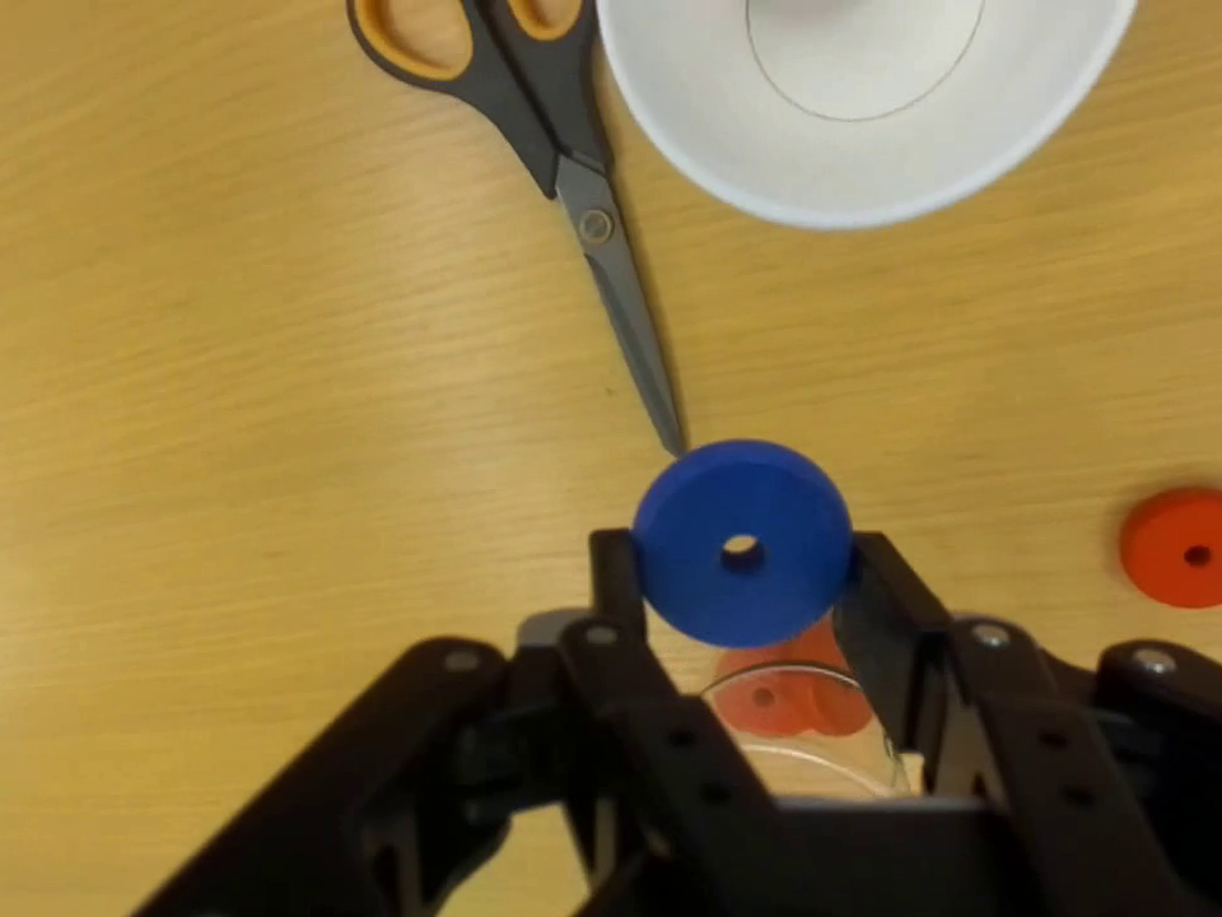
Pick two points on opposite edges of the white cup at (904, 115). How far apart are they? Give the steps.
Physical size: about 7.5 cm
Edge pixels: (634, 115), (1068, 115)
Size in pixels = 1068 - 634 = 434 px
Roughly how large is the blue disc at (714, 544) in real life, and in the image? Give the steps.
Physical size: about 3.5 cm
Edge pixels: (638, 544), (850, 544)
Size in pixels = 850 - 638 = 212 px
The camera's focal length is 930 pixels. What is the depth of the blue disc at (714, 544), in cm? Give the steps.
Distance from the camera = focal length * physical size / size in pixels = 930 * 3.5 / 212 = 15.4 cm
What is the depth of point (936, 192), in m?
0.159
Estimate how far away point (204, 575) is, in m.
0.402
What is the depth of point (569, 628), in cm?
12.8
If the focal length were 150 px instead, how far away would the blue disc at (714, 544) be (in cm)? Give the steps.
Distance from the camera = focal length * physical size / size in pixels = 150 * 3.5 / 212 = 2.5 cm
